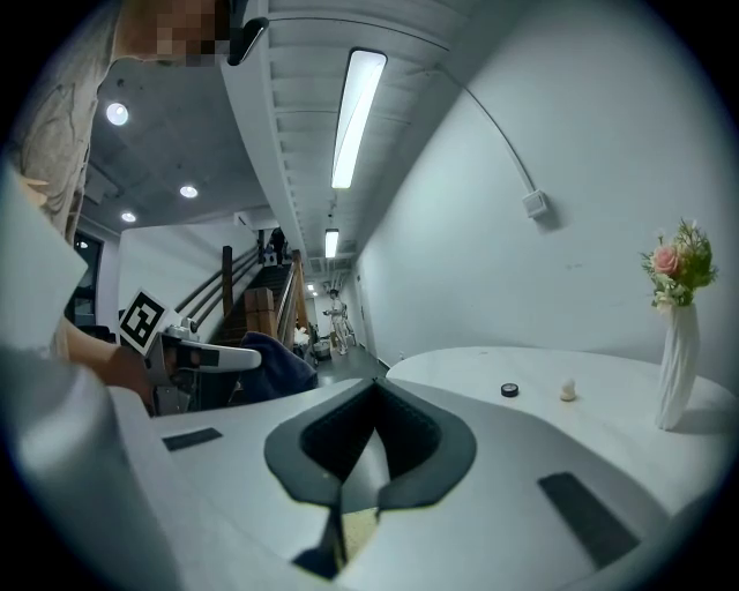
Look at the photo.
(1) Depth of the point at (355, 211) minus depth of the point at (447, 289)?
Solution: About 134.1 centimetres.
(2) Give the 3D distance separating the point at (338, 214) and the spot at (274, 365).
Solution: About 266.0 centimetres.
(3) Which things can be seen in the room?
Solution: A table, flowers, a vase, stairs, ceiling lights, a person's arm and a gripper.
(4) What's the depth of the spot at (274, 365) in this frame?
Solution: About 20.1 centimetres.
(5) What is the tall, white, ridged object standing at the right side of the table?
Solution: It is a vase holding a small bunch of flowers.
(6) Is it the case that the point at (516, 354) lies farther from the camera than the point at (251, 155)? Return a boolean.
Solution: False
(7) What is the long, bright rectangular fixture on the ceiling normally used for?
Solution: It is used to light up the room.
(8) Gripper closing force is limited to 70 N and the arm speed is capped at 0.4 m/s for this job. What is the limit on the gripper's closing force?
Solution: 70 N
